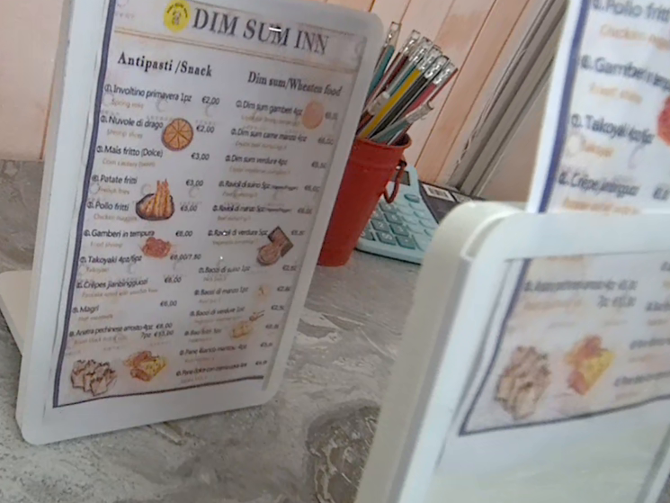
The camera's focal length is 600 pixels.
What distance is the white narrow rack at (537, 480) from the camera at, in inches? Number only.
7.8
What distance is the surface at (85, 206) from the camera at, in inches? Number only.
9.8
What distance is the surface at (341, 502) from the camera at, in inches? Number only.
14.0
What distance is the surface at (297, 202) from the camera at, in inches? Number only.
13.1
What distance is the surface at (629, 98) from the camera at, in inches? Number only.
6.3
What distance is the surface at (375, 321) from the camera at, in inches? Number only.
20.7
